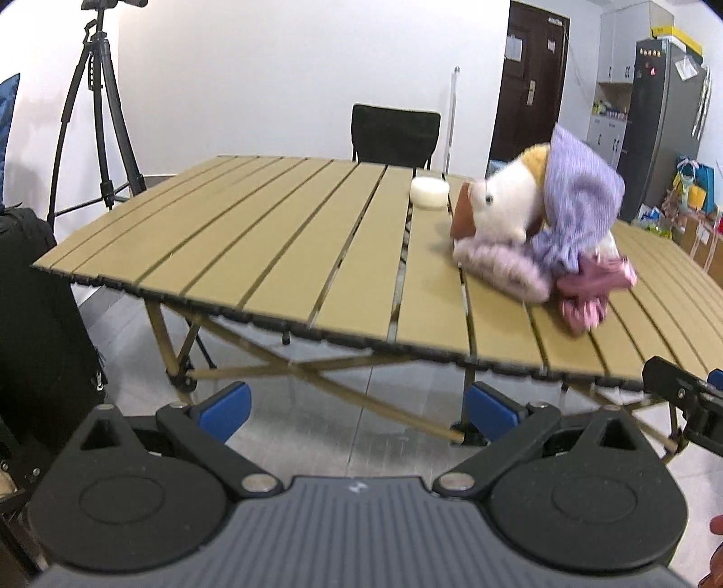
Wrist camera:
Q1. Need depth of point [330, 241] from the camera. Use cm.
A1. 36.4 centimeters.

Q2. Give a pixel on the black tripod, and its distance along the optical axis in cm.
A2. [97, 118], 54.4 centimeters

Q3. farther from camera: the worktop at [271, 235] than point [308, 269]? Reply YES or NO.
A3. YES.

